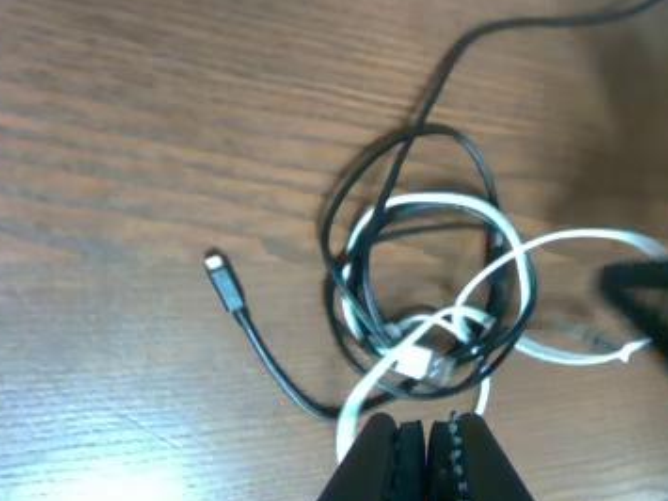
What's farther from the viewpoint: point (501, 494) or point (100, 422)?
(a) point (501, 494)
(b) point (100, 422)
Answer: b
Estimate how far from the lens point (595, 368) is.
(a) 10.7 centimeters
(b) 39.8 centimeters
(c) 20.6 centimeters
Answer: b
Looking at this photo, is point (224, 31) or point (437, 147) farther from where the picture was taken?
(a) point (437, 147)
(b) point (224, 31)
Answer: a
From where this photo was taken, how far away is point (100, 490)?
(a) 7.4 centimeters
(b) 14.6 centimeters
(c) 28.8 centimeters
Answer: c
